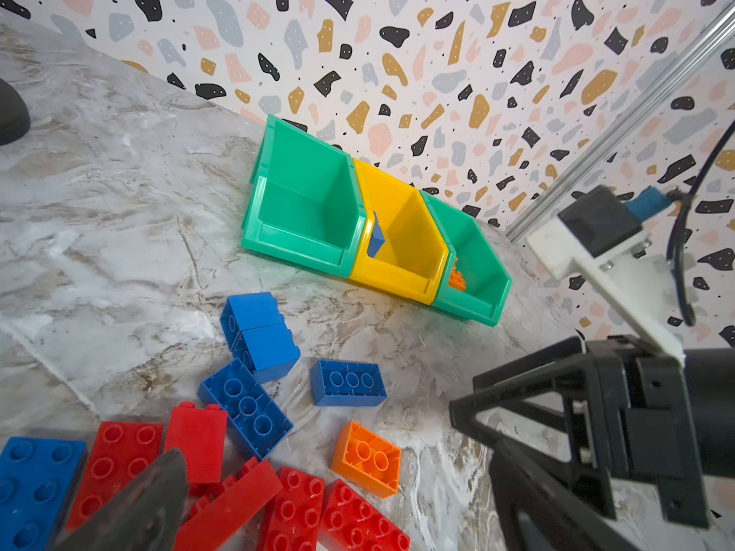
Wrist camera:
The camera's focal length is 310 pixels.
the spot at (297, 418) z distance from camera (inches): 9.2
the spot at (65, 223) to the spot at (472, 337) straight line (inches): 18.2
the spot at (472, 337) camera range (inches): 17.6
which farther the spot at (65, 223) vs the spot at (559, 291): spot at (559, 291)
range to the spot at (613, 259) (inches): 6.9
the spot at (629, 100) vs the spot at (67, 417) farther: spot at (629, 100)
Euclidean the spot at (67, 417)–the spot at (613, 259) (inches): 12.2
